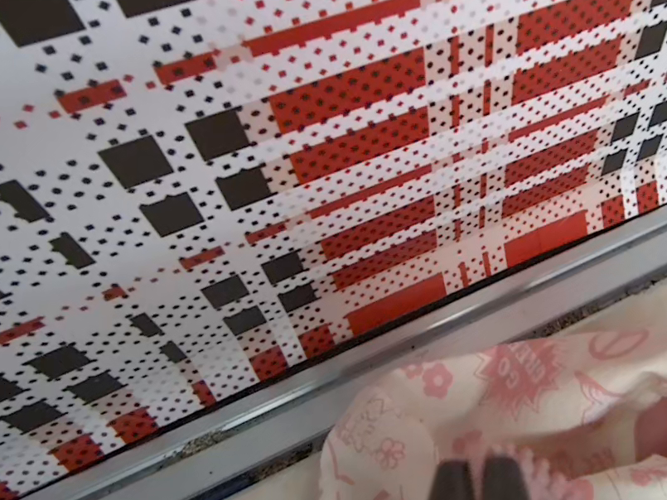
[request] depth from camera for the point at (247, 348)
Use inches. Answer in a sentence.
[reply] From the lens, the point at (247, 348) is about 14.6 inches away.
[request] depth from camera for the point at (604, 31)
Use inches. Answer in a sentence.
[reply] From the lens, the point at (604, 31) is about 10.0 inches away.
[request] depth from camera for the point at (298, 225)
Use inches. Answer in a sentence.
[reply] From the lens, the point at (298, 225) is about 11.8 inches away.
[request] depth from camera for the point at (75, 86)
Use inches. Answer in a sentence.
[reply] From the lens, the point at (75, 86) is about 8.1 inches away.
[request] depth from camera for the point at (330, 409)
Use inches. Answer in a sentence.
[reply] From the lens, the point at (330, 409) is about 14.1 inches away.
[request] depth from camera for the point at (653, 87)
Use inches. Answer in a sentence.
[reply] From the lens, the point at (653, 87) is about 11.9 inches away.
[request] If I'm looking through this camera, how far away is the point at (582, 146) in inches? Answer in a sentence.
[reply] The point at (582, 146) sits 13.0 inches from the camera.
